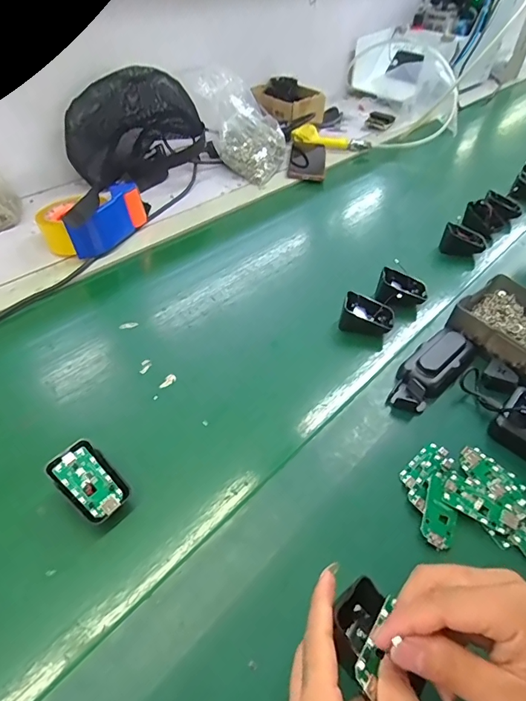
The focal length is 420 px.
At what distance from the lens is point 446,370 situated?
1.589 ft

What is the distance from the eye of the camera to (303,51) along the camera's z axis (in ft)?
4.04

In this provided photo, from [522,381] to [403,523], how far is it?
239 mm

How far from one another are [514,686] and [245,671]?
173 mm

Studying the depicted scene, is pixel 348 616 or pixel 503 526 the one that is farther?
pixel 503 526

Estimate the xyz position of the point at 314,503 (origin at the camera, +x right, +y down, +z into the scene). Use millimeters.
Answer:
(47, 140, 386)

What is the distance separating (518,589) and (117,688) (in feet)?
0.86

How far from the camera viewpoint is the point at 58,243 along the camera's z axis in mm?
622

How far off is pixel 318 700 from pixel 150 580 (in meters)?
0.17

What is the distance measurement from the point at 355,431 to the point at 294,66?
1.27 metres

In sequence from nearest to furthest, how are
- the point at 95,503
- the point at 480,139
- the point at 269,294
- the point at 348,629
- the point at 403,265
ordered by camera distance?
the point at 348,629 → the point at 95,503 → the point at 269,294 → the point at 403,265 → the point at 480,139

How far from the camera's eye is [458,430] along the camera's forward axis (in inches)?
17.63

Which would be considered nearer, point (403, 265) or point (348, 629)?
point (348, 629)

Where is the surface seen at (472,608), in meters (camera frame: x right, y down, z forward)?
(0.111, 0.136, 0.222)

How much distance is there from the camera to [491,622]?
0.22 m

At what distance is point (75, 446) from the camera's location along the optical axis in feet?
1.23

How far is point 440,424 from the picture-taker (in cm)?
45.0

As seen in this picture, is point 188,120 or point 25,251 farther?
point 188,120

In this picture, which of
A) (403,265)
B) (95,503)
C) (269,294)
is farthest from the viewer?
(403,265)

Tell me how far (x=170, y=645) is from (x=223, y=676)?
0.04m

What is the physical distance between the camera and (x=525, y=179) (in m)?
0.86

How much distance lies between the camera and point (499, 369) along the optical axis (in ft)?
1.60

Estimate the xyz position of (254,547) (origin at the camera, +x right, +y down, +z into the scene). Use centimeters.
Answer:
(-0.7, 16.5, 35.3)
